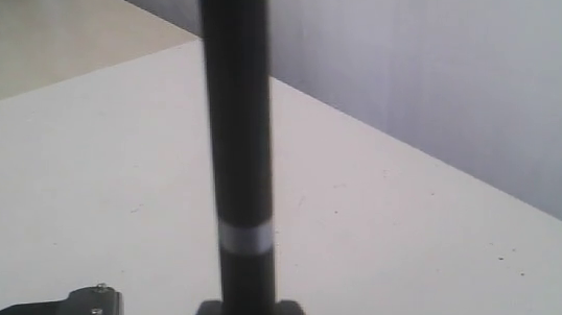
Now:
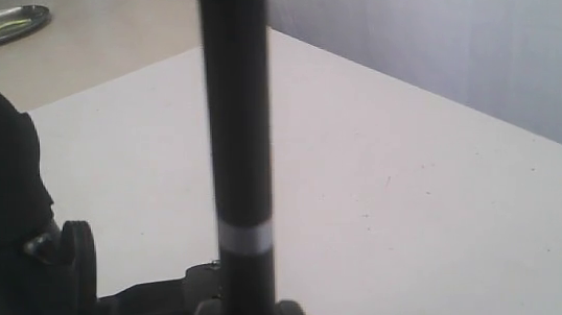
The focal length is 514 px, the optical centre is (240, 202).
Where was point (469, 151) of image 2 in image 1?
[379, 175]
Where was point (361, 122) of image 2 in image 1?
[284, 142]
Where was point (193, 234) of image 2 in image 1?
[105, 246]
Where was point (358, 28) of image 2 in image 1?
[294, 51]
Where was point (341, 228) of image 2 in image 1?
hidden
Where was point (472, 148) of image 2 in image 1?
[382, 172]
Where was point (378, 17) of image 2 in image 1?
[311, 41]
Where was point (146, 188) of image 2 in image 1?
[64, 197]
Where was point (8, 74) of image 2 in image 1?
out of view
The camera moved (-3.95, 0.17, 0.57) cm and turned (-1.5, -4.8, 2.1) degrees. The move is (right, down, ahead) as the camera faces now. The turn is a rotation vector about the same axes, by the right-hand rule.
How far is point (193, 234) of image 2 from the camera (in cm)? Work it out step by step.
Same point in image 1: (105, 246)
Lens distortion: small
Without the rotation = (105, 246) rotated by (1.5, 4.8, -2.1) degrees = (152, 236)
Parallax in x = 152 - 193 = -41 px
Pixels from centre = 152 - 240 = -88 px
Depth = (focal length * move right - pixels from centre * move ahead) / parallax = (514 * (-3.95) - (-88) * 0.57) / (-41) = (-2030.3 - (-50.16)) / (-41) = -1980.14 / (-41) = 48.3 cm
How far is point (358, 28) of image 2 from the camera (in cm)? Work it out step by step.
Same point in image 1: (294, 51)
Lens distortion: small
Without the rotation = (294, 51) rotated by (1.5, 4.8, -2.1) degrees = (333, 32)
Parallax in x = 333 - 358 = -25 px
Pixels from centre = 333 - 240 = 93 px
Depth = (focal length * move right - pixels from centre * move ahead) / parallax = (514 * (-3.95) - 93 * 0.57) / (-25) = (-2030.3 - 53.01) / (-25) = -2083.31 / (-25) = 83.3 cm
